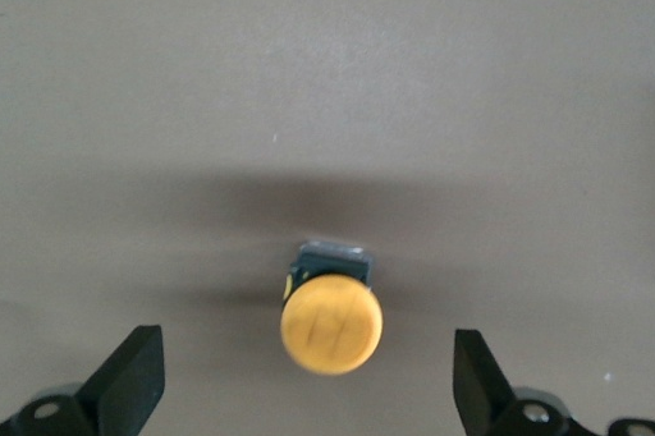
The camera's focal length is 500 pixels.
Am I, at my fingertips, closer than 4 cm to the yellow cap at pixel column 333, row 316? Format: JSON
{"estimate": true}

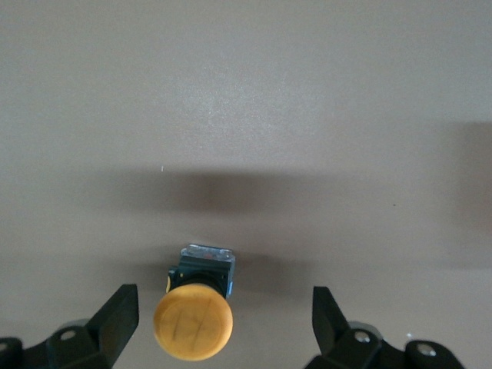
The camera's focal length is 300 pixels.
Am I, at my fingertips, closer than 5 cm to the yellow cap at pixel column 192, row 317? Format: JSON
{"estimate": true}

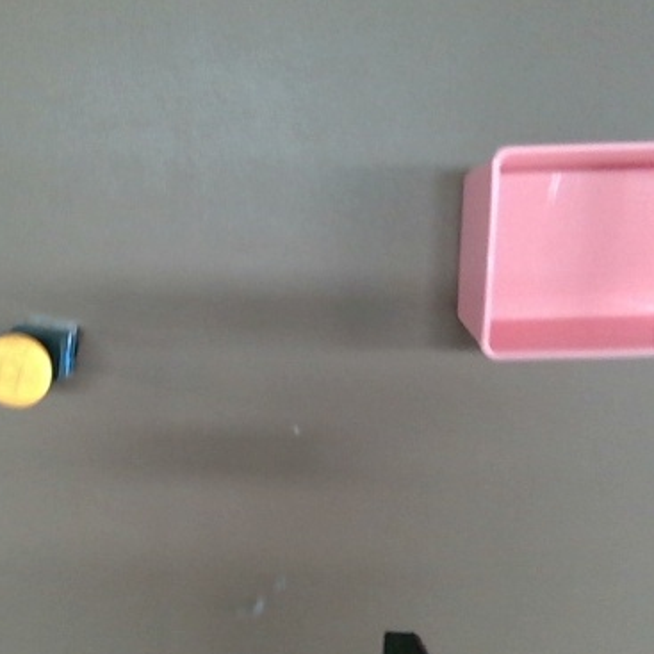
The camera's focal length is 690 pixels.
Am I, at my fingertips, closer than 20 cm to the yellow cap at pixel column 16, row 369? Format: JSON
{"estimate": false}

